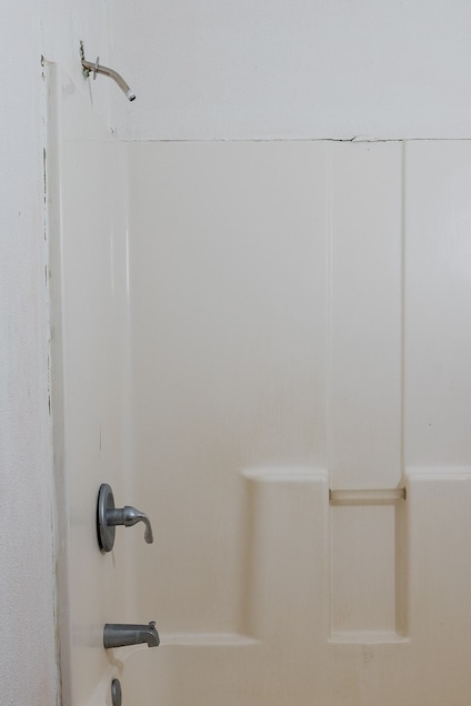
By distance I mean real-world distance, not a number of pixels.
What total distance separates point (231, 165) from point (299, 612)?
126 cm

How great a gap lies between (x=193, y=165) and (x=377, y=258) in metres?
0.57

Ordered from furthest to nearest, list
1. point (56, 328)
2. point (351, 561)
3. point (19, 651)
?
point (351, 561)
point (56, 328)
point (19, 651)

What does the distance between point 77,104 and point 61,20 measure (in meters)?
0.17

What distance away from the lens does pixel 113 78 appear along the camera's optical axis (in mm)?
2124

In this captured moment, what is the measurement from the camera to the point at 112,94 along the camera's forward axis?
247cm

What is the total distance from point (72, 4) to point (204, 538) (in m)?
1.39

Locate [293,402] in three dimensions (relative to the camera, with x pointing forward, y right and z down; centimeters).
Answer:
(245, 16, 14)

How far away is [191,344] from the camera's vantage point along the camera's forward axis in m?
2.47

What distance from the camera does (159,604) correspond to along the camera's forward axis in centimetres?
244

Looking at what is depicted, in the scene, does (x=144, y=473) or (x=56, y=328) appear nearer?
(x=56, y=328)

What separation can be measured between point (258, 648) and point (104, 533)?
635 mm

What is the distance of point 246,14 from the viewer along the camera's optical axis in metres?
2.51

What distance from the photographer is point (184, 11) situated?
8.26ft

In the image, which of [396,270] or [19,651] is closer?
[19,651]

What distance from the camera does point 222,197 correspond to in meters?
2.48

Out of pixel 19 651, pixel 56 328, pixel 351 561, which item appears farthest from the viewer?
pixel 351 561

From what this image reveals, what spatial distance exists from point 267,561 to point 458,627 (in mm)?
565

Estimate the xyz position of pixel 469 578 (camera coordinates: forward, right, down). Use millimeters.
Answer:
(2374, 655, 633)

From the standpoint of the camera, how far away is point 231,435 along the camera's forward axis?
246cm

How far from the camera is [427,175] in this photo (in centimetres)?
245

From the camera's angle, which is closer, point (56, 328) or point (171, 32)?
point (56, 328)

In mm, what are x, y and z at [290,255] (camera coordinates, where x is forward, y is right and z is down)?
(2467, 155, -271)
